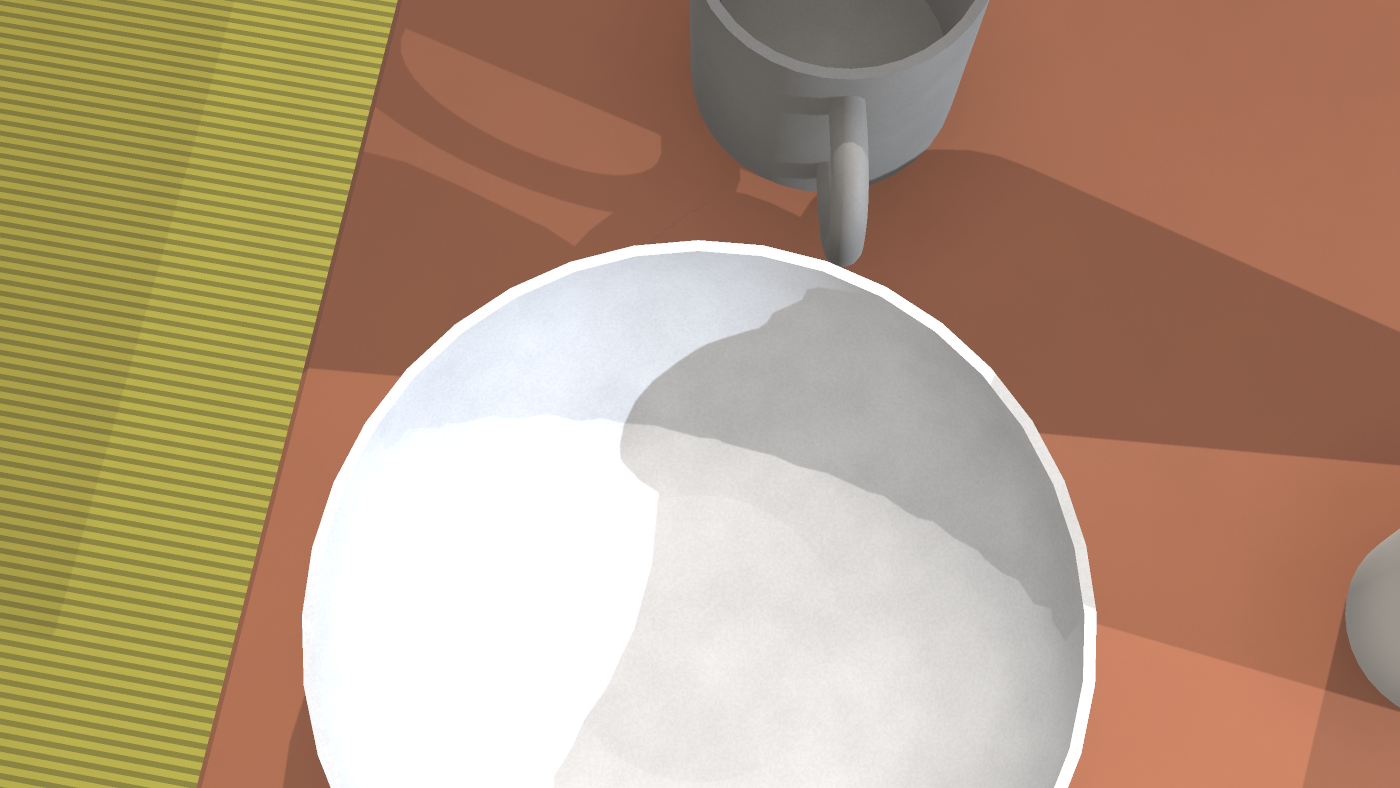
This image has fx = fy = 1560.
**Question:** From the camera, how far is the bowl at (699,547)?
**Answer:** around 17.2 inches

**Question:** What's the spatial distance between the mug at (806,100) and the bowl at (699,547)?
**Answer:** around 5.0 inches

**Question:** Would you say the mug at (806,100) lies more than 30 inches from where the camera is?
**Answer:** nope

